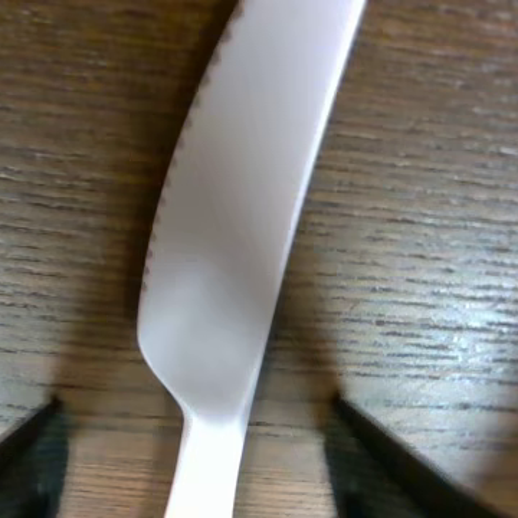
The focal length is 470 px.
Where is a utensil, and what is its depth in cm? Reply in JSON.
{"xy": [242, 164], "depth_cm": 6.7}
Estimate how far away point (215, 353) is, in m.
0.08
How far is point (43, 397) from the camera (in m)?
0.09
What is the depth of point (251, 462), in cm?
10.2
